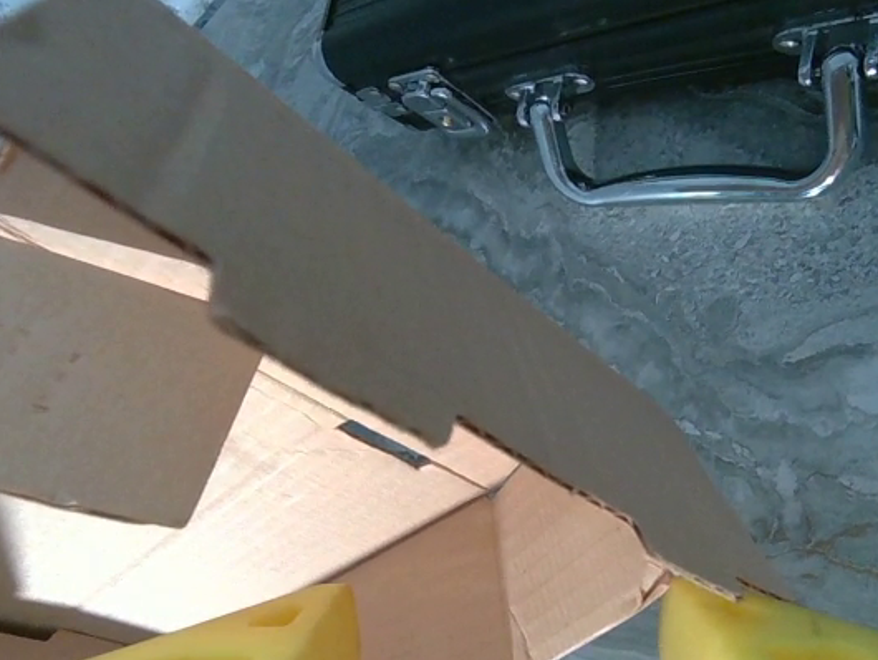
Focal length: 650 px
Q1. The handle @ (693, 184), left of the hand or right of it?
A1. right

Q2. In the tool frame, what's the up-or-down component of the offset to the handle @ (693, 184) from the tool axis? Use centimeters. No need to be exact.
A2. up 4 centimetres

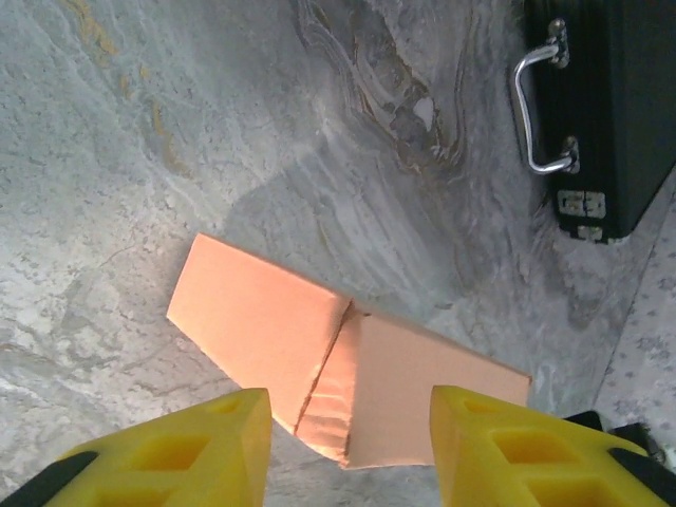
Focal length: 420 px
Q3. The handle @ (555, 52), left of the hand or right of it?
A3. right

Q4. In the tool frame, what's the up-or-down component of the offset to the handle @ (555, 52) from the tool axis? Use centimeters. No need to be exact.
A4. up 8 centimetres

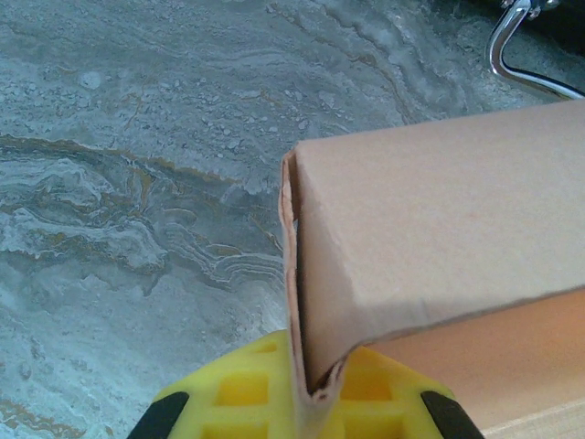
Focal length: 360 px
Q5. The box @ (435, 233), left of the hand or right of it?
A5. right

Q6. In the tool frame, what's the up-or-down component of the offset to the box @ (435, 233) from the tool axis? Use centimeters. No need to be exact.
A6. up 4 centimetres

